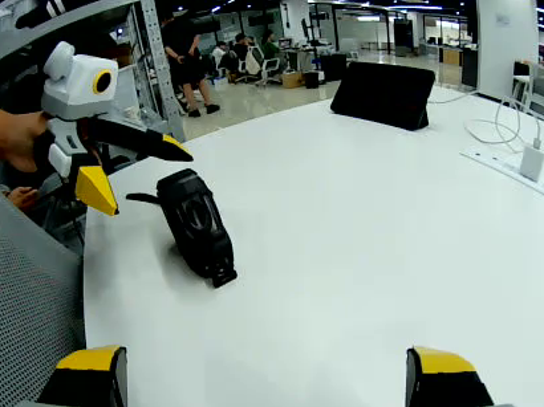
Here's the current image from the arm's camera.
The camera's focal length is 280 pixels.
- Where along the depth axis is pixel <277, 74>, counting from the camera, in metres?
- 4.884 m
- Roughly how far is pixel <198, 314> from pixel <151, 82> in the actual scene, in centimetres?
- 149.4 cm
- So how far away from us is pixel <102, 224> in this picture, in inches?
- 14.3 in
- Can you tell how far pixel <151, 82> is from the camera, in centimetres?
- 135.5 cm
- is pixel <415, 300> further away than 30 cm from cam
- nope
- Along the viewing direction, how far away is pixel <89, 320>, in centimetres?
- 21.6 cm
